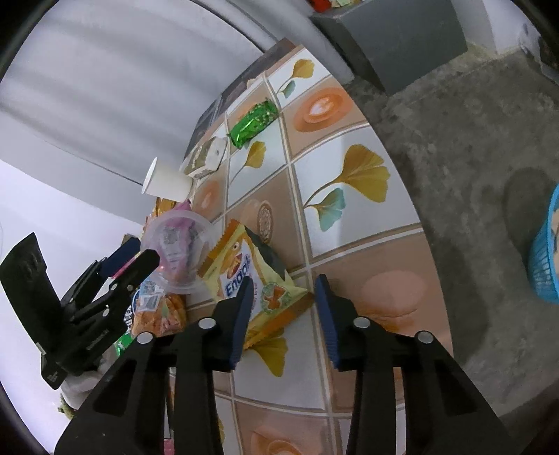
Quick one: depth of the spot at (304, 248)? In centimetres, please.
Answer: 14.5 centimetres
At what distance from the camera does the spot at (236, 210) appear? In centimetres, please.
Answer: 22.5 centimetres
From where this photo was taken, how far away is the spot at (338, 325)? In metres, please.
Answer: 0.077 metres
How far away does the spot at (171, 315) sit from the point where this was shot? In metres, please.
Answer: 0.202 metres
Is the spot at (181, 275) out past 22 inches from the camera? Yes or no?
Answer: no
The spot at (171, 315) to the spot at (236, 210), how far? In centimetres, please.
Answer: 14.0 centimetres
